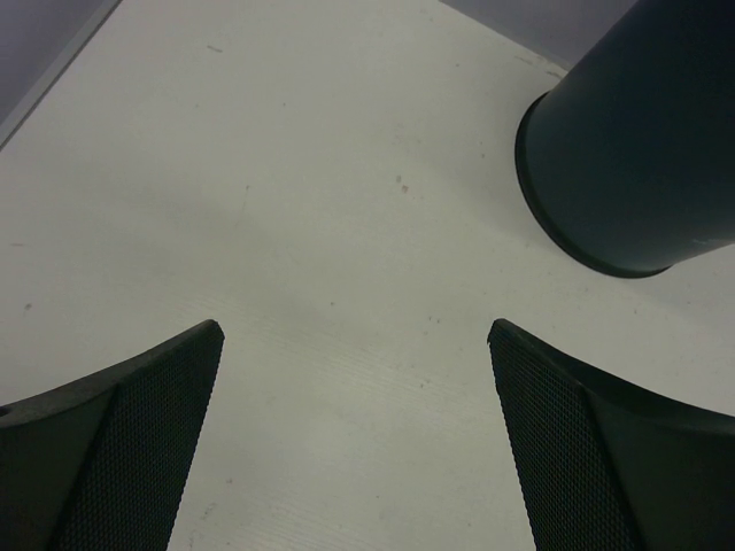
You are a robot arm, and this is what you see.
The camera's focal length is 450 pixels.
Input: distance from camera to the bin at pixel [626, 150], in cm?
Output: 36.0 cm
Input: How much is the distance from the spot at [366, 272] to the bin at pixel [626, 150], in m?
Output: 0.235 m
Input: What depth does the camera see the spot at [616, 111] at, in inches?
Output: 13.9 in
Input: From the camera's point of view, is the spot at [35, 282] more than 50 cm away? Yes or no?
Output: no
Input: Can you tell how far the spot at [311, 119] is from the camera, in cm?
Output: 41.8 cm
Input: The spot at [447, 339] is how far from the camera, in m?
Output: 0.392 m
